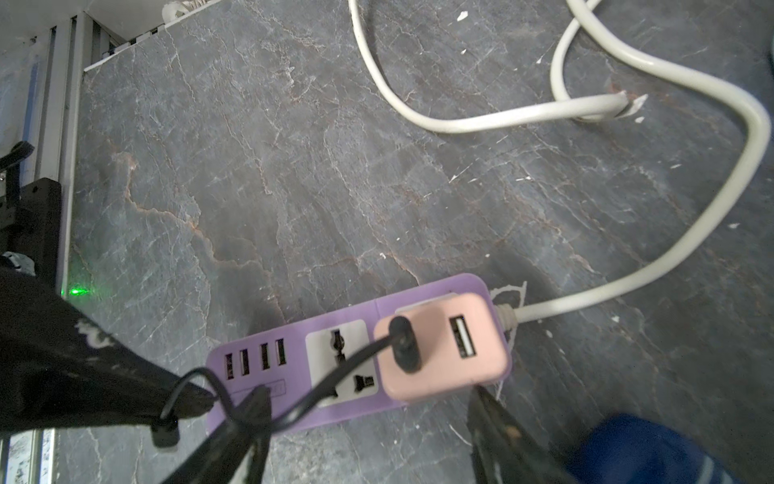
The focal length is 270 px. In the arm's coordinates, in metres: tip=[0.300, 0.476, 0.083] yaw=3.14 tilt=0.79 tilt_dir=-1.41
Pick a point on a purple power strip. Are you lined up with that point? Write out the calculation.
Purple power strip: at (288, 380)
Where the gripper would land if lowered vertically: (392, 372)
Offset right in the image: about -0.046 m
Offset up in the image: about 0.000 m
Image right, in the arm's axes = (cos(yaw), sin(yaw)) = (cos(3.14), sin(3.14)) = (-1.000, 0.002)
Image up, in the arm's axes = (-sin(yaw), cos(yaw)) = (-0.002, -1.000)
Move = offset right * image right + offset up * image up = -0.046 * (-1.000, 0.002) + 0.000 * (-0.002, -1.000) = (0.046, 0.000) m
Goal = tip + move = (0.300, 0.476) + (0.046, 0.000) = (0.346, 0.476) m
Length of the move = sqrt(0.046^2 + 0.000^2) = 0.046 m
Lined up (within 0.02 m)? 0.046 >= 0.02, so no
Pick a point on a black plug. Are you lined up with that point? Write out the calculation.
Black plug: at (406, 355)
Where the gripper would land if lowered vertically: (392, 372)
Offset right in the image: about 0.013 m
Offset up in the image: about 0.014 m
Image right, in the arm's axes = (cos(yaw), sin(yaw)) = (cos(3.14), sin(3.14)) = (-1.000, 0.002)
Image up, in the arm's axes = (-sin(yaw), cos(yaw)) = (-0.002, -1.000)
Move = offset right * image right + offset up * image up = 0.013 * (-1.000, 0.002) + 0.014 * (-0.002, -1.000) = (-0.013, -0.014) m
Goal = tip + move = (0.300, 0.476) + (-0.013, -0.014) = (0.287, 0.462) m
Length of the move = sqrt((-0.013)^2 + (-0.014)^2) = 0.019 m
Lined up (within 0.02 m)? 0.019 < 0.02, so yes
